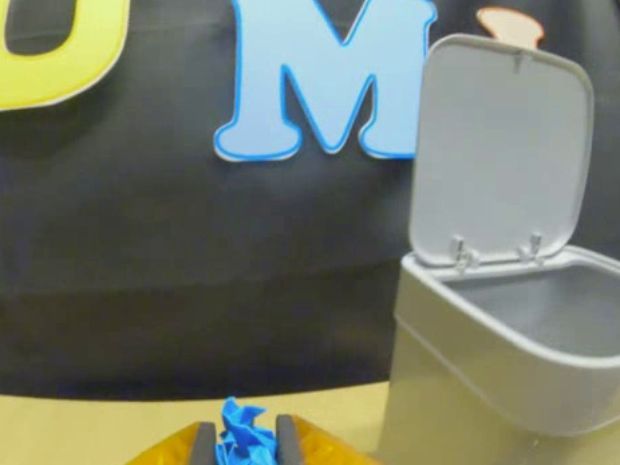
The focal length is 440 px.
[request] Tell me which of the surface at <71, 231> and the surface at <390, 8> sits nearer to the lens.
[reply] The surface at <71, 231>
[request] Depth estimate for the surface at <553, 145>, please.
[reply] Roughly 374 mm
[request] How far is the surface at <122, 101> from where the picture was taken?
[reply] Roughly 506 mm
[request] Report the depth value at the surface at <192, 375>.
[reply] Roughly 608 mm
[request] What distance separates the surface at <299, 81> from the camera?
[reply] Roughly 586 mm
